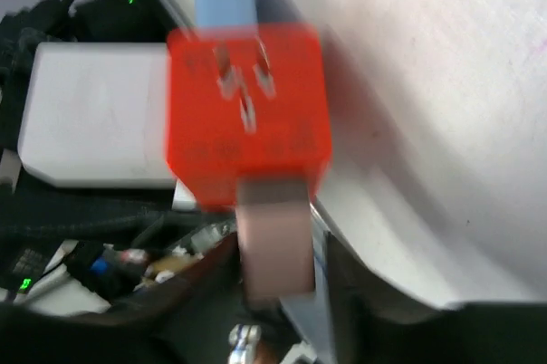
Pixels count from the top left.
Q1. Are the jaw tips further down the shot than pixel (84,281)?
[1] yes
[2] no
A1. 2

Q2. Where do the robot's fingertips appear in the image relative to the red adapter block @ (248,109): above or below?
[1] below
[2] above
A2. 1

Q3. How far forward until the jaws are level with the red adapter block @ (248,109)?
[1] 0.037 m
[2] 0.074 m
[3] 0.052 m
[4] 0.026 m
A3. 4

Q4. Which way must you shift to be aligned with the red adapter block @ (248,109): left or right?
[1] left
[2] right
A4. 1

